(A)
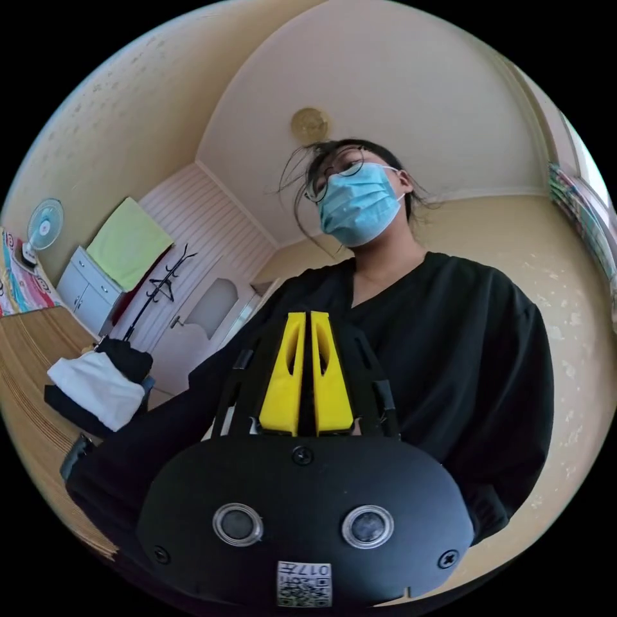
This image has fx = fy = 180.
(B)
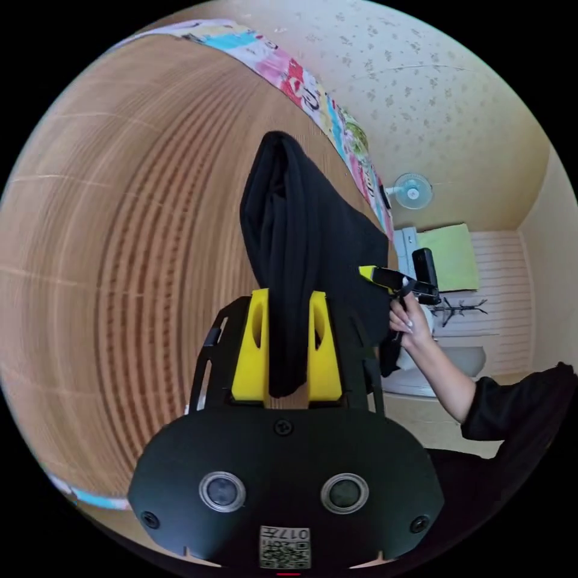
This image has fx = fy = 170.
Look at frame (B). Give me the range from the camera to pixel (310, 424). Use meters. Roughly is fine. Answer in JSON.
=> {"estimate_m": 0.05}
